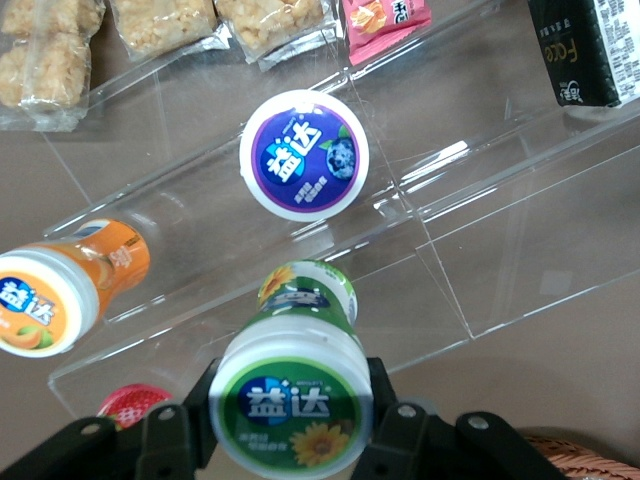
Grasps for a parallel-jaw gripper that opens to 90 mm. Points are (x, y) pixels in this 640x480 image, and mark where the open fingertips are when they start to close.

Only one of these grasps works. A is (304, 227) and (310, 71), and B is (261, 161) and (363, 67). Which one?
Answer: A

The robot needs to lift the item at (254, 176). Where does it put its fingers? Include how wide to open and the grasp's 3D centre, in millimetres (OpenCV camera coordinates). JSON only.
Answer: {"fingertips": [[249, 95], [362, 207]], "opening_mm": 77, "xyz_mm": [-8, -42, 188]}

